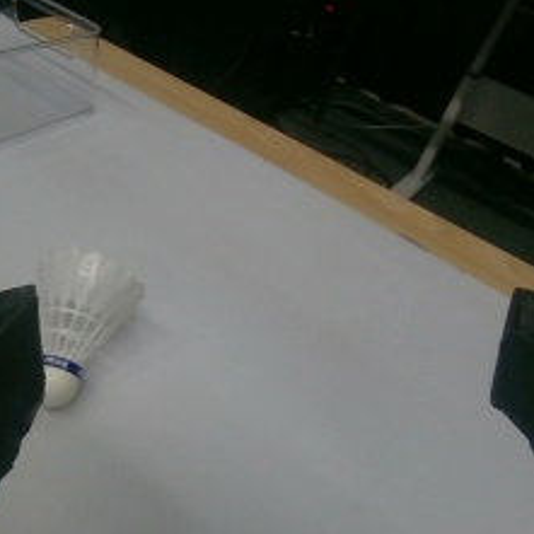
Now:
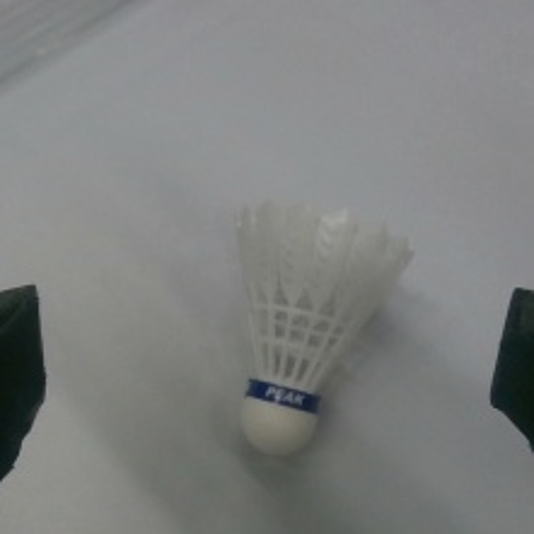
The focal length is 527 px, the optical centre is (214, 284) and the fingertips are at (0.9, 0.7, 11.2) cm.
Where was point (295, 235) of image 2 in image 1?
[67, 264]
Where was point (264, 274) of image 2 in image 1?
[50, 289]
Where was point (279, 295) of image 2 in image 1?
[56, 301]
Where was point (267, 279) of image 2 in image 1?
[50, 292]
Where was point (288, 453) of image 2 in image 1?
[60, 404]
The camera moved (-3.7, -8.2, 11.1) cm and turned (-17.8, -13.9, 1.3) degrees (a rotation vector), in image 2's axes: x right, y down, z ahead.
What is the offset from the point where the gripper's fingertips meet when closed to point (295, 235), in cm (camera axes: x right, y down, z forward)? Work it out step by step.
Match in image 1: (67, 264)
Lens distortion: small
Corrected for the turn = (67, 264) rotated by (17.8, 13.9, -1.3) degrees = (192, 98)
Disparity in y = 98 − 235 = -137 px
Pixels from centre = 98 − 284 = -186 px
Depth = (focal length × move down − pixels from centre × move ahead) ÷ disparity = (527 × (-8.2) − (-186) × 11.1) ÷ (-137) = (-4321.4 − (-2064.6)) ÷ (-137) = -2256.8 ÷ (-137) = 16.5 cm
Right of the camera = (x − centre x) × depth ÷ focal length = (295 − 214) × 16.5 ÷ 527 = 2.5 cm
Down from the camera = (y − centre y) × depth ÷ focal length = (235 − 284) × 16.5 ÷ 527 = -1.5 cm
Offset = (right, down, depth) − fingertips = (2.5, -1.5, 16.5) − (0.9, 0.7, 11.2) = (1.6, -2.2, 5.3) cm
If I closed now, would that point be between the fingertips? no
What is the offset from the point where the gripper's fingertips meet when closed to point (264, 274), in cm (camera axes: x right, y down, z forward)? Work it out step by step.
Match in image 1: (50, 289)
Lens distortion: small
Corrected for the turn = (50, 289) rotated by (17.8, 13.9, -1.3) degrees = (178, 125)
Disparity in y = 125 − 274 = -149 px
Pixels from centre = 125 − 284 = -159 px
Depth = (focal length × move down − pixels from centre × move ahead) ÷ disparity = (527 × (-8.2) − (-159) × 11.1) ÷ (-149) = (-4321.4 − (-1764.9)) ÷ (-149) = -2556.5 ÷ (-149) = 17.2 cm
Right of the camera = (x − centre x) × depth ÷ focal length = (264 − 214) × 17.2 ÷ 527 = 1.6 cm
Down from the camera = (y − centre y) × depth ÷ focal length = (274 − 284) × 17.2 ÷ 527 = -0.3 cm
Offset = (right, down, depth) − fingertips = (1.6, -0.3, 17.2) − (0.9, 0.7, 11.2) = (0.7, -1.0, 6.0) cm
If I closed now, would that point be between the fingertips? no
